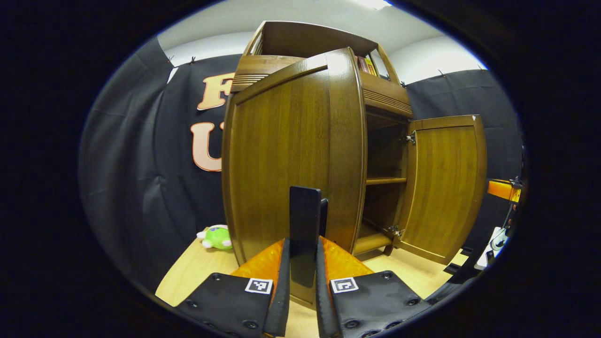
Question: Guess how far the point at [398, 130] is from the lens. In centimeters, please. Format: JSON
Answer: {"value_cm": 45.2}

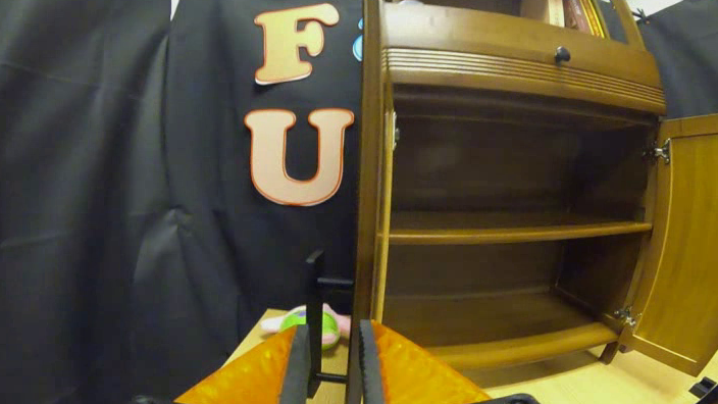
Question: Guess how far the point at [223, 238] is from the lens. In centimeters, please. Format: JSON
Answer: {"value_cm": 99.7}

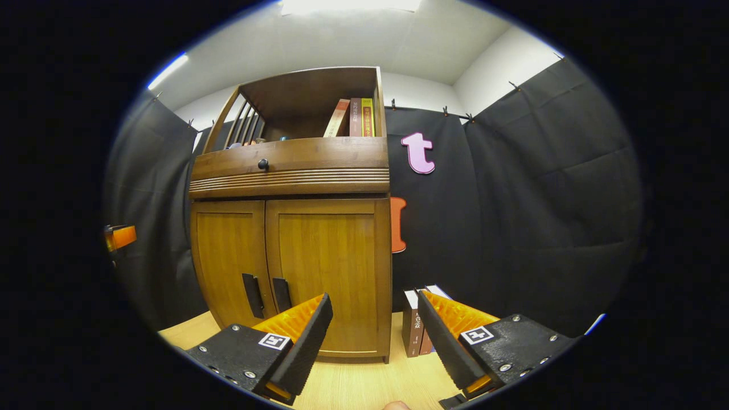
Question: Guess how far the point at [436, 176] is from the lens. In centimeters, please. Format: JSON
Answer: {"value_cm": 97.7}

